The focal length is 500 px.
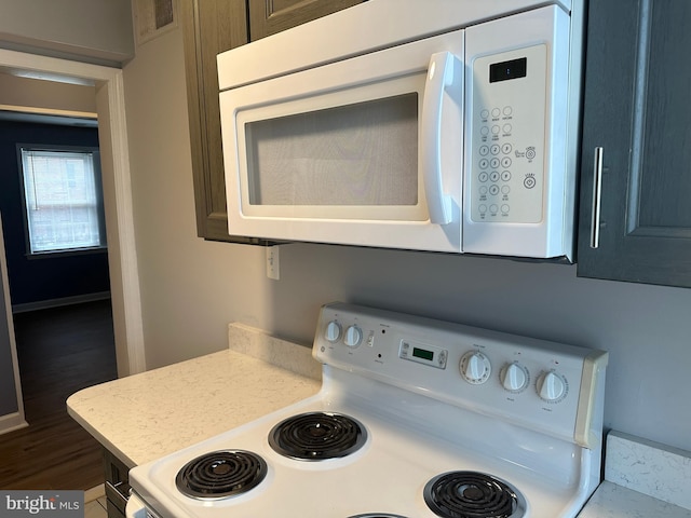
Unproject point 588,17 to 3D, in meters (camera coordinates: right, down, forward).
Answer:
(0.33, -0.32, 0.67)

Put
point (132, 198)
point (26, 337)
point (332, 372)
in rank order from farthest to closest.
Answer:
point (26, 337) → point (132, 198) → point (332, 372)

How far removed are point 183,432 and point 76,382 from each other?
3.10 m

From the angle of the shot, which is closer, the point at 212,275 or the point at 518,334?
the point at 518,334

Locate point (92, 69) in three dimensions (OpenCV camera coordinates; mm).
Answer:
(-1125, -842, 2213)

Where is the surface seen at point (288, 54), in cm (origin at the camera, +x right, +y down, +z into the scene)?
(-11, -39, 94)

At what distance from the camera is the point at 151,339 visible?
2.39m

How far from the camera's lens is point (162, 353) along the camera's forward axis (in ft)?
7.66

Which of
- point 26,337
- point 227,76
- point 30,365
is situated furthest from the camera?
point 26,337

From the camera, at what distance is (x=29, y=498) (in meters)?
2.14

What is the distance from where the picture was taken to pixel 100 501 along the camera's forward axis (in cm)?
235

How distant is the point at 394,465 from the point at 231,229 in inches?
24.7

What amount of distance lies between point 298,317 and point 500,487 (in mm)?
845

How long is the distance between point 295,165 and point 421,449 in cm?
68

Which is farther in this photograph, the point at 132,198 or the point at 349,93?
the point at 132,198

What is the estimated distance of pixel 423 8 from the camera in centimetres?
75

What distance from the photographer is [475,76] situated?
710mm

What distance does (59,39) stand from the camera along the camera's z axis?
6.55 feet

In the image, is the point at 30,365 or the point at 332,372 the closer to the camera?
the point at 332,372

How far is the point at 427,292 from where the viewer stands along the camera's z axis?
1.26m

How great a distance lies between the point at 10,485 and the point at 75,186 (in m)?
4.72

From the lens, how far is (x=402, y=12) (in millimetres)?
772

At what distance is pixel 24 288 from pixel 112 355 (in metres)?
2.59
